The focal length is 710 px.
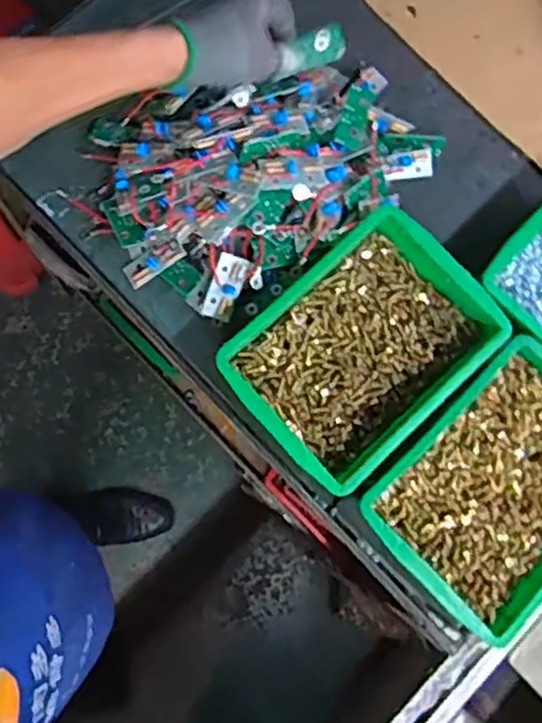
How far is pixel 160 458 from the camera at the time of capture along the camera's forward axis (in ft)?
4.762

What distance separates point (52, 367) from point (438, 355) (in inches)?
37.61

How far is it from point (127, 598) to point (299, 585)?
1.112ft

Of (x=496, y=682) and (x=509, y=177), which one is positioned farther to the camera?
(x=496, y=682)

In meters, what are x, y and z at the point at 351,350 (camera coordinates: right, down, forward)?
(0.082, -0.013, 0.745)

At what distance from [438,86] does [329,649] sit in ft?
3.414

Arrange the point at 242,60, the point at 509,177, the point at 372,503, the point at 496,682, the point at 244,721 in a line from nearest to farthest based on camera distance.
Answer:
the point at 242,60, the point at 372,503, the point at 509,177, the point at 496,682, the point at 244,721

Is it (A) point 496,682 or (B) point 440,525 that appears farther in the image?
(A) point 496,682

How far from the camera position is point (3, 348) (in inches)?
57.36

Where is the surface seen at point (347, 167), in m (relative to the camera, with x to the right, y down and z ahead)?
(0.079, -0.203, 0.735)

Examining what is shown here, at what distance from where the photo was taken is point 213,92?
0.736m

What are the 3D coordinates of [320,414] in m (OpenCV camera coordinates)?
(0.049, 0.052, 0.728)

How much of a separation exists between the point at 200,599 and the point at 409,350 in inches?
35.53

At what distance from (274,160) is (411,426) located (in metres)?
0.295

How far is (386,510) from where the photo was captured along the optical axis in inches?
27.62

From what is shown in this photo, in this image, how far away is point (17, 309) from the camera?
4.791 ft

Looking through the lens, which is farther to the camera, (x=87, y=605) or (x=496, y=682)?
(x=496, y=682)

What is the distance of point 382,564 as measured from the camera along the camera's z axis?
2.440 ft

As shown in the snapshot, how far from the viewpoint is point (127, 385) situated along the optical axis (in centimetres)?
147.8

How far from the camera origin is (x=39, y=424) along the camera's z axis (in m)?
1.442

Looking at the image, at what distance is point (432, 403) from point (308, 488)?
0.154m

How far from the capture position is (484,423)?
72.6 cm

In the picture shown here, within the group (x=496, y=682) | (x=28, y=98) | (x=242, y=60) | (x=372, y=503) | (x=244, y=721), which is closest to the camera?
(x=28, y=98)
